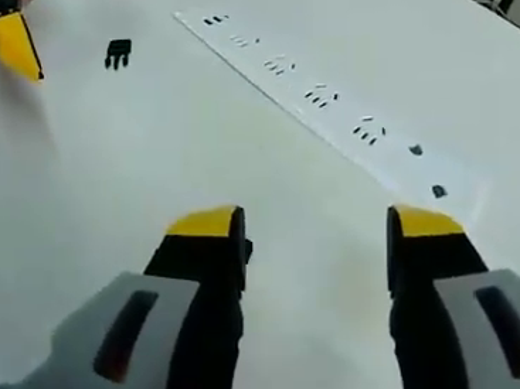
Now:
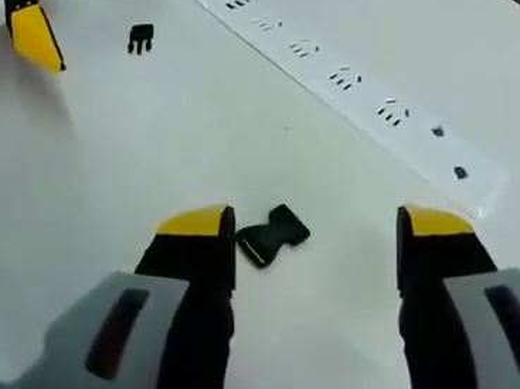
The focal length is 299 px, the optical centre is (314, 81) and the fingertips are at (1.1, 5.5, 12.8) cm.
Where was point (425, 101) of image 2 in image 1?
[403, 117]
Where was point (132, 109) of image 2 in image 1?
[107, 124]
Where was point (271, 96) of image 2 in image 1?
[245, 114]
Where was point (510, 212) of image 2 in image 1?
[493, 226]
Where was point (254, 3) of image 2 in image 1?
[232, 19]
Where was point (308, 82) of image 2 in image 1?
[283, 100]
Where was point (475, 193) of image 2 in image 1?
[455, 209]
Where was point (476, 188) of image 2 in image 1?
[456, 205]
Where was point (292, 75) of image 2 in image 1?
[267, 93]
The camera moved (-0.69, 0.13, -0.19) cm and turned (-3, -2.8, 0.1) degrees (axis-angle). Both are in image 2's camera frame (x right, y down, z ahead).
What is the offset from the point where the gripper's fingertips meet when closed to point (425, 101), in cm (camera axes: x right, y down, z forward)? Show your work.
Same point in image 1: (403, 117)
Lens distortion: small
With the camera's turn undone = (403, 117) rotated by (3, 2.8, -0.1) degrees = (419, 101)
Disparity in x = 419 - 425 = -6 px, too small to triangulate
Estimated depth ~ 21.6 cm
Right of the camera ~ 8.4 cm
Down from the camera ~ 1.5 cm
Offset = (right, down, depth) - fingertips = (8.4, 1.5, 21.6) - (1.1, 5.5, 12.8) = (7.3, -4.0, 8.8) cm
If I closed now, would that point be between the fingertips? no
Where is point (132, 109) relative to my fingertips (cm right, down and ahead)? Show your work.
Same point in image 1: (107, 124)
Lens distortion: too large to triangulate
Estimated depth ~ 15.6 cm
Right of the camera ~ -11.0 cm
Down from the camera ~ 1.7 cm
Offset = (right, down, depth) - fingertips = (-11.0, 1.7, 15.6) - (1.1, 5.5, 12.8) = (-12.1, -3.8, 2.8) cm
If I closed now, would that point be between the fingertips? no
